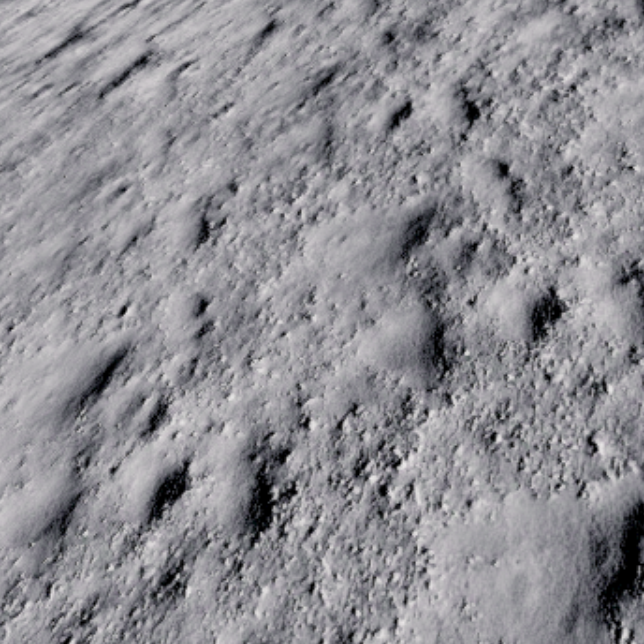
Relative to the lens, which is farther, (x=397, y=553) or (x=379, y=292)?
(x=379, y=292)

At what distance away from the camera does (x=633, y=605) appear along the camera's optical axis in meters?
4.20

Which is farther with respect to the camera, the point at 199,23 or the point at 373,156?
the point at 199,23

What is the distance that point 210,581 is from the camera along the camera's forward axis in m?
5.51

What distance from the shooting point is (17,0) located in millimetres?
17278

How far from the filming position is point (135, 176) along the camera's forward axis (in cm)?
986

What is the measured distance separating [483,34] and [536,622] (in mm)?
8378

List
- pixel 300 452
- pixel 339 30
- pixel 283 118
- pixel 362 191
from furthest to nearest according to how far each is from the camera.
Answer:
pixel 339 30 > pixel 283 118 > pixel 362 191 > pixel 300 452

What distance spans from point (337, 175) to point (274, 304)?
7.37ft

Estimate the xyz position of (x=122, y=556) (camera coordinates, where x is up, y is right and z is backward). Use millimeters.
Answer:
(-2171, -1817, -5967)

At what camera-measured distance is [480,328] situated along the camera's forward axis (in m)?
6.04

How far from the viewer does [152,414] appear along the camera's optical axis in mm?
6853

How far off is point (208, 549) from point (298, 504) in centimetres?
90

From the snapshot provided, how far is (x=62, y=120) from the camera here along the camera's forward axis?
11.9 metres

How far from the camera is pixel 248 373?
6738 mm

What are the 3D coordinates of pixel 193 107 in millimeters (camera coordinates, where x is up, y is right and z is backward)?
(3798, -2207, -10632)

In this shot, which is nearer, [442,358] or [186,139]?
[442,358]

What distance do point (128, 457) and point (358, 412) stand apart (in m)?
2.51

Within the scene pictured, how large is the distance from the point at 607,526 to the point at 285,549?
2.70 m

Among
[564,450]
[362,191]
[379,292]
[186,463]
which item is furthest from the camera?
[362,191]

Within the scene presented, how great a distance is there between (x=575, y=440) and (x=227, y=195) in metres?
5.90

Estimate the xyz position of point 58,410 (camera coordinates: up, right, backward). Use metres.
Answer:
(-1.00, -2.99, -7.36)

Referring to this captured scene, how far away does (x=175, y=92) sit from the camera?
36.7 ft
